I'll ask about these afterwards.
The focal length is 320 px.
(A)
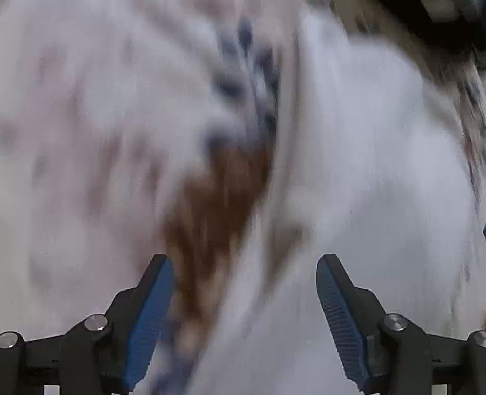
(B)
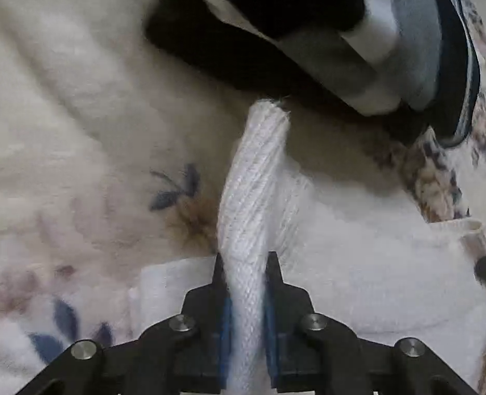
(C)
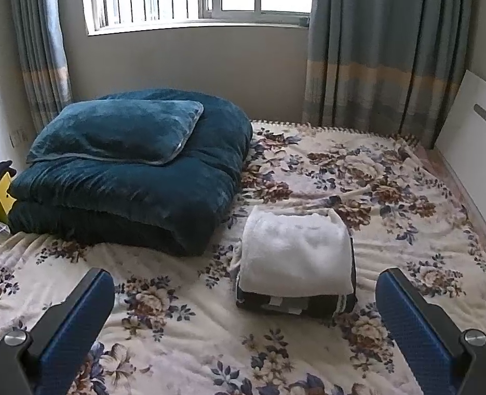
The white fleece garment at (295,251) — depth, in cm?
68.4

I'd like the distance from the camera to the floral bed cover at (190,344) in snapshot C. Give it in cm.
69.7

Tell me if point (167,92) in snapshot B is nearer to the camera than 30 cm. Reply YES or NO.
YES

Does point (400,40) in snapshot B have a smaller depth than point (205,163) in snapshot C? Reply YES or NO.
YES

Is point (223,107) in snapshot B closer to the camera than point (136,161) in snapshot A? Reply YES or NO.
NO

